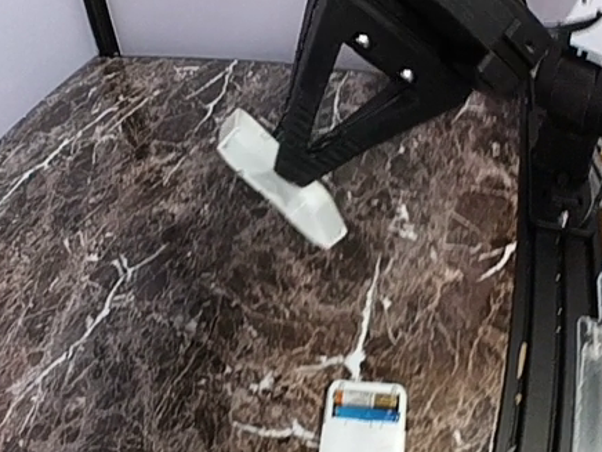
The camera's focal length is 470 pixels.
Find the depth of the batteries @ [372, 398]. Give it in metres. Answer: The depth is 0.302 m.
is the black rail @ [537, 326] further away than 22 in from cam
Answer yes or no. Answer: No
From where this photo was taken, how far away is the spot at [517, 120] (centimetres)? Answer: 53.2 cm, roughly.
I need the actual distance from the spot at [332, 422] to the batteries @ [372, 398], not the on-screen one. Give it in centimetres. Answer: roughly 3.2 cm
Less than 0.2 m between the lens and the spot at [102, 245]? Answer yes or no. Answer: No
